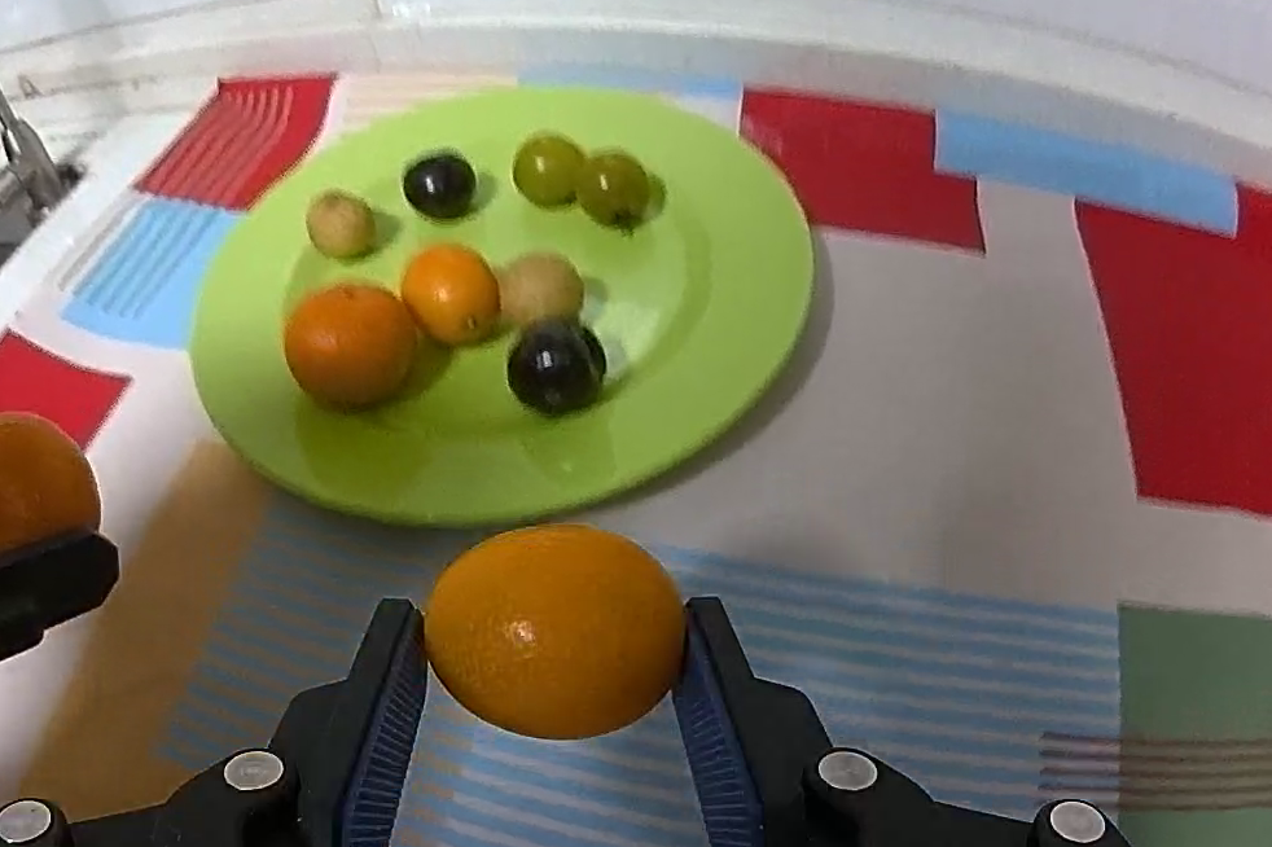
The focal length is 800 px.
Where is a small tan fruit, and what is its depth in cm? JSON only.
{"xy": [539, 289], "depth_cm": 24.5}
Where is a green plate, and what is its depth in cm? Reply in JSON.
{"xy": [698, 301], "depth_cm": 25.5}
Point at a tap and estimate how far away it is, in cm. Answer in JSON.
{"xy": [29, 178], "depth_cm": 39.6}
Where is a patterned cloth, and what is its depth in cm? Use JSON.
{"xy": [1122, 487], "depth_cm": 20.0}
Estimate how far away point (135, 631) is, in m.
0.212
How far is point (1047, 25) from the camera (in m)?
0.267
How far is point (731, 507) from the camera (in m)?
0.217
